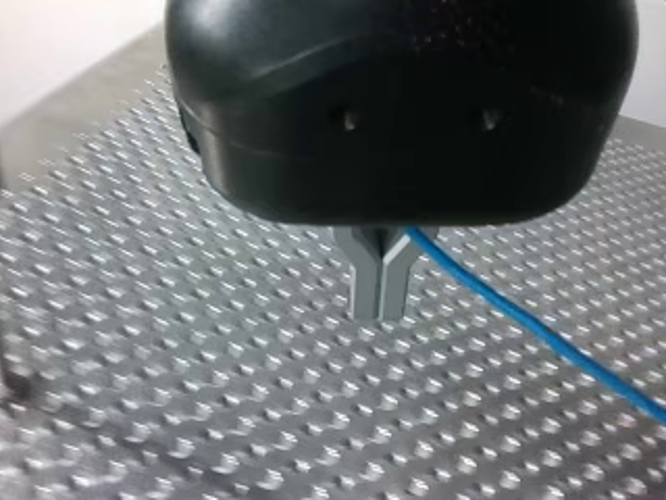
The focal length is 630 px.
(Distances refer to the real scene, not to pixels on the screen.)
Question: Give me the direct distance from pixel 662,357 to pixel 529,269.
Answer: 92 mm

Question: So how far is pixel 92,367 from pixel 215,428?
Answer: 65 mm

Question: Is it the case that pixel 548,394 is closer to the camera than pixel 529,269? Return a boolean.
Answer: true

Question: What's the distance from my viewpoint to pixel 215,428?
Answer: 278 mm

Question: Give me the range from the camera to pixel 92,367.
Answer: 291 mm

